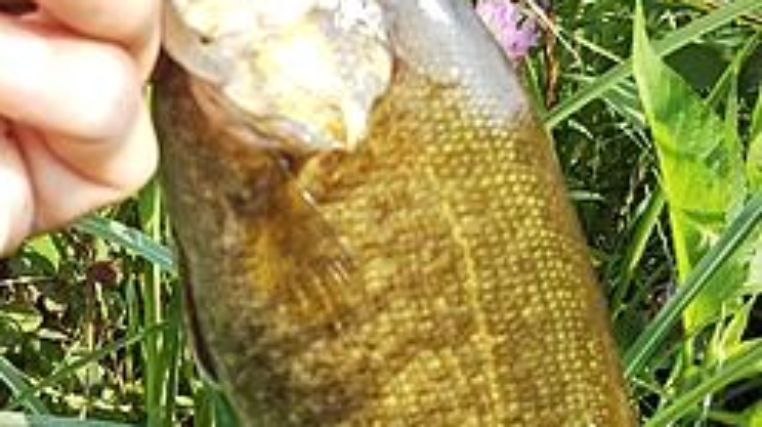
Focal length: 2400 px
Question: In the actual world, the broad green leaf at pixel <695, 176> is how far from the surface at <16, 59>?
Answer: It's about 19.1 centimeters.

Question: How much more distant from the viewpoint is the broad green leaf at pixel <695, 176> than the surface at <281, 271>?
Answer: Depth difference is 8.4 centimeters.

Question: If I'm looking through this camera, how far away is the surface at <453, 311>?
Answer: Looks like 49.7 centimeters.

Question: how far away is the surface at <505, 105> from the camera in this shot
Answer: Roughly 48.3 centimeters from the viewpoint.

Question: I want to know how far the surface at <16, 59> is from the camera.
Answer: Estimated at 43.7 centimeters.

Question: The surface at <281, 271> and the surface at <453, 311>: distance?
Answer: Roughly 4.0 centimeters.

